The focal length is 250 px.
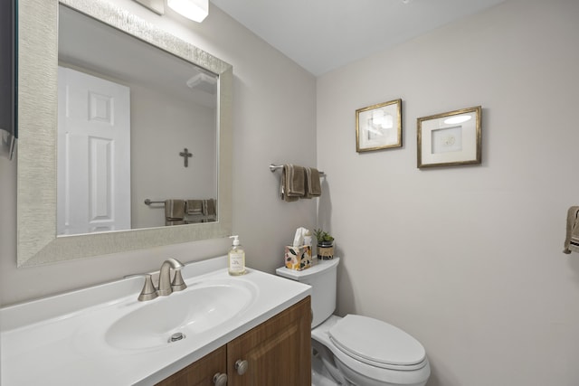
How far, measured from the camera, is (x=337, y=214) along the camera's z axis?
1.85 metres

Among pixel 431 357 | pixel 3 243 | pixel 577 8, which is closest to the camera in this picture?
pixel 3 243

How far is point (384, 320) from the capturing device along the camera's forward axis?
165cm

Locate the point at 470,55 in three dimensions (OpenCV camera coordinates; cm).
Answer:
(99, -75, 134)

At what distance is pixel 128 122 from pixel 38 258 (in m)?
0.54

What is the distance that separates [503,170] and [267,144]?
1.28 m

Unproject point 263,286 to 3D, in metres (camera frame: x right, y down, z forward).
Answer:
(-0.11, 0.38, 1.00)

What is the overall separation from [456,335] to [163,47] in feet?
6.83

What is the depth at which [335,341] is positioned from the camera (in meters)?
1.30

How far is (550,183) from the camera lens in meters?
1.15

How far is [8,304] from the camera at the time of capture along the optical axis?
0.70m

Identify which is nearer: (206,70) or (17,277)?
(17,277)

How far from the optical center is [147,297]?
870 millimetres

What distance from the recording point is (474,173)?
1.33m

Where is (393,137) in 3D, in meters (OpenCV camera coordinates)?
(0.67, -0.36, 1.58)

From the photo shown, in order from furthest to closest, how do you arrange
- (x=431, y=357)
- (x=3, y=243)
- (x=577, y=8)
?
(x=431, y=357) > (x=577, y=8) > (x=3, y=243)

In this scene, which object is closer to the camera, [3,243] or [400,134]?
[3,243]

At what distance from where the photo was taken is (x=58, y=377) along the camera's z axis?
0.50 meters

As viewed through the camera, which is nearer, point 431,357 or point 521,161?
point 521,161

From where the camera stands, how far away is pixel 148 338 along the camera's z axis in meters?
0.81

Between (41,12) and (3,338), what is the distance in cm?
94

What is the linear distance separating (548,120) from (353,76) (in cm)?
110

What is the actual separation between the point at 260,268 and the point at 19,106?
1.19 meters
